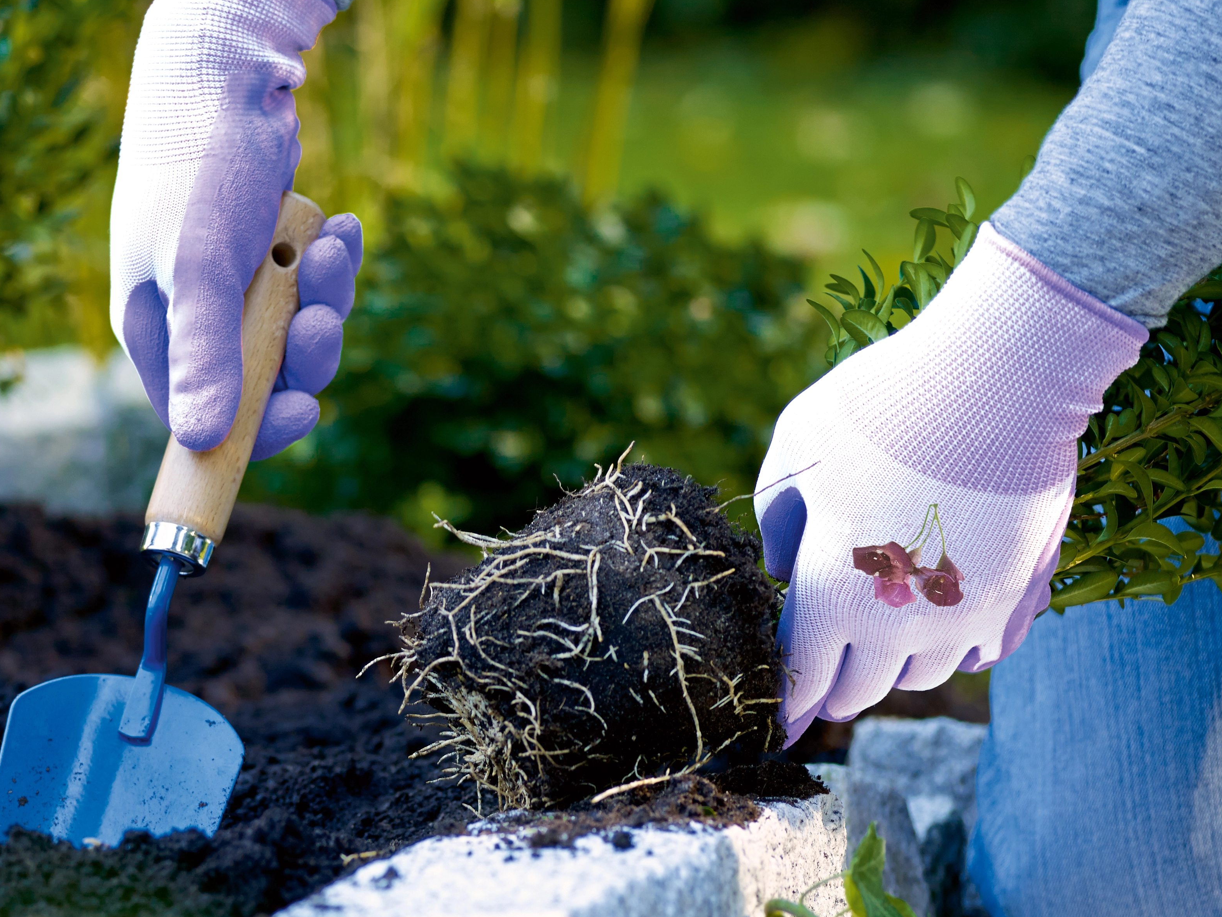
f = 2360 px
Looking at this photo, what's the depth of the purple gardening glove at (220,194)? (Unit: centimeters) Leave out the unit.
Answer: 80.8
